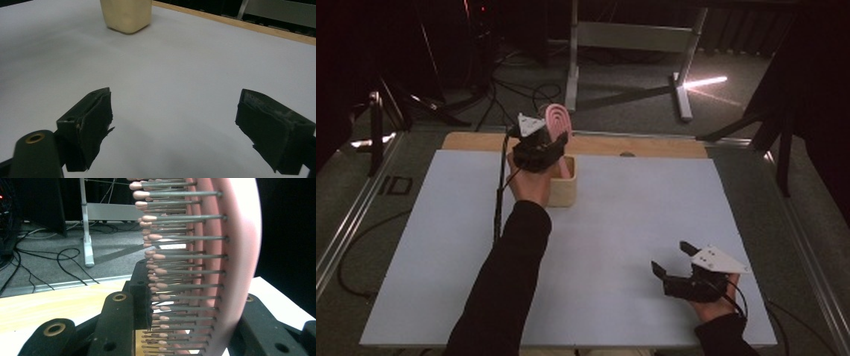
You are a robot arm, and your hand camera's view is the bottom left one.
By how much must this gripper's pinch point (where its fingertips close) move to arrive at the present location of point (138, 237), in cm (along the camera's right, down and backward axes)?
(-23.1, -35.0, -171.0)

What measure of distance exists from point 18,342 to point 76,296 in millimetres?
123

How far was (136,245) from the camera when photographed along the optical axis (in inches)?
66.44

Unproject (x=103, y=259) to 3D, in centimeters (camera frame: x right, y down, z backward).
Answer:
(-47.2, -7.1, -141.4)

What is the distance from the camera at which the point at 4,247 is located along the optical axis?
1.129 metres

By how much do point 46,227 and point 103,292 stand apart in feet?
4.754

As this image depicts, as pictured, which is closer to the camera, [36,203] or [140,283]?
[140,283]

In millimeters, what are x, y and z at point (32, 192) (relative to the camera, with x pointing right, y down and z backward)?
(-996, -601, -1282)

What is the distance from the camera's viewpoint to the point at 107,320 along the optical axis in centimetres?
6.0

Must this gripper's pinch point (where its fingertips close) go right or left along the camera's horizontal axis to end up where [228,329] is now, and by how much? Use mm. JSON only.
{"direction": "right", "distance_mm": 20}

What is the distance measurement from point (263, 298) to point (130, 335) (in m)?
0.464

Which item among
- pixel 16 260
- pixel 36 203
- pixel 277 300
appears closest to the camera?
pixel 277 300

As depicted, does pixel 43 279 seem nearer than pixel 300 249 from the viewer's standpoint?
No

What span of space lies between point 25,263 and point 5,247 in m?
0.152

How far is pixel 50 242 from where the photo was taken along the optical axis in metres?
1.450

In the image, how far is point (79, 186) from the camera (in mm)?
1285

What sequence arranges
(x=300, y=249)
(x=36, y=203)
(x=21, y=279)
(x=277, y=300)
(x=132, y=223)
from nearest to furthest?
1. (x=277, y=300)
2. (x=300, y=249)
3. (x=21, y=279)
4. (x=36, y=203)
5. (x=132, y=223)

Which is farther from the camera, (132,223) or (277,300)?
(132,223)

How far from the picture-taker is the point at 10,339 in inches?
9.42

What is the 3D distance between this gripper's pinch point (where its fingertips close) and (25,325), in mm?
303

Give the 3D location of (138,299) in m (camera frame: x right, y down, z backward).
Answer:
(-0.010, 0.016, -0.082)

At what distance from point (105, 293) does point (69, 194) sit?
4.919 ft

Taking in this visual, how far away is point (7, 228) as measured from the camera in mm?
1226

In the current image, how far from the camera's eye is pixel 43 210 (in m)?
1.344

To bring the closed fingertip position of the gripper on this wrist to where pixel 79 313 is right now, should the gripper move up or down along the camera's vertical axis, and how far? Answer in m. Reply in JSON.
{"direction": "down", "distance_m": 0.083}

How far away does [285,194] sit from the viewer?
0.931m
